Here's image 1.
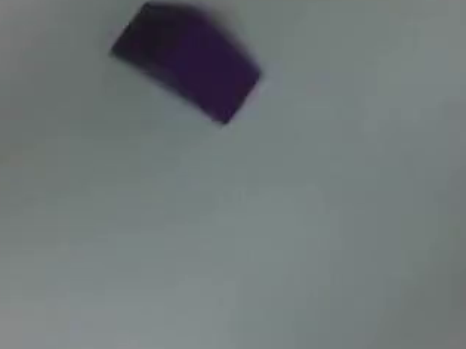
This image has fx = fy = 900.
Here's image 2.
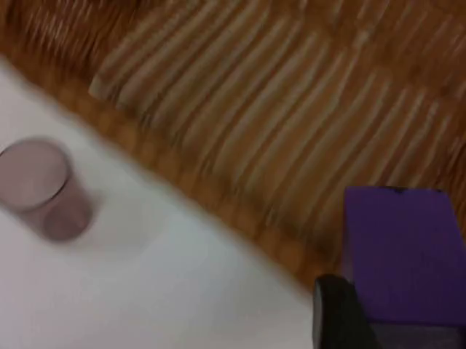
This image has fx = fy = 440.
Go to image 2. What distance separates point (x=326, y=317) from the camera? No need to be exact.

It's roughly 9 cm from the lens.

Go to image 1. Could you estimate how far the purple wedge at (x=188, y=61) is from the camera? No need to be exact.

Maybe 35 cm.

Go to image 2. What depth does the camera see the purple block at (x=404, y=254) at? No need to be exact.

12 cm, roughly.

